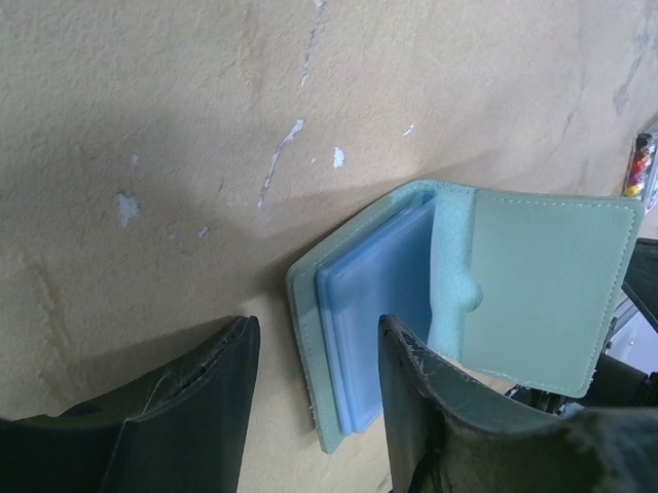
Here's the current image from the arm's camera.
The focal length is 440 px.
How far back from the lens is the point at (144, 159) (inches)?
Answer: 4.4in
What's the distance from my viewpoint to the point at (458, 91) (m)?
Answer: 0.183m
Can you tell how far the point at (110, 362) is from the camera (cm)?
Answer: 12.4cm
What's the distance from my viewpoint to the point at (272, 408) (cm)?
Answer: 17.7cm
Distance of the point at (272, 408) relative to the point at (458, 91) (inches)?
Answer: 5.9in
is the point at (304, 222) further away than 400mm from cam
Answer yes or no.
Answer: no
